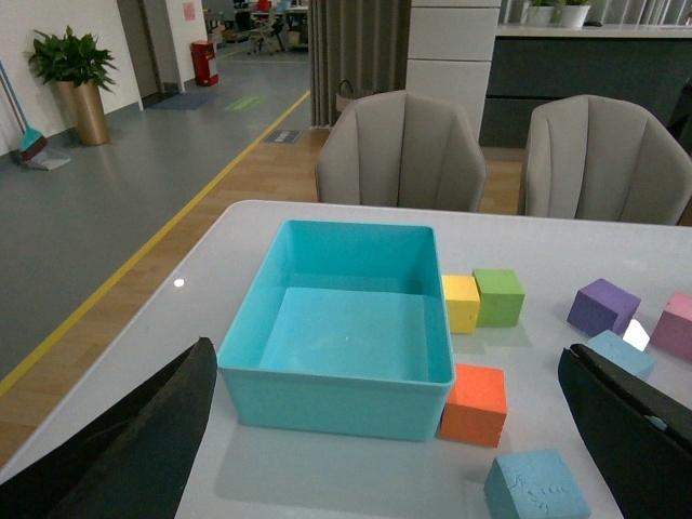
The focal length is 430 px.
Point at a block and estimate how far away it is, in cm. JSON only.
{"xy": [474, 415], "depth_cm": 43.8}
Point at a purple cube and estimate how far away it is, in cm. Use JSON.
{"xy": [601, 307], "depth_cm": 57.4}
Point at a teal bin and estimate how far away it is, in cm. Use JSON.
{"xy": [337, 343], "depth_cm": 59.2}
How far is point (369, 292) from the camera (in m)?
0.692
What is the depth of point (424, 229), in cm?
65.6
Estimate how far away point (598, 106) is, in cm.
100.1
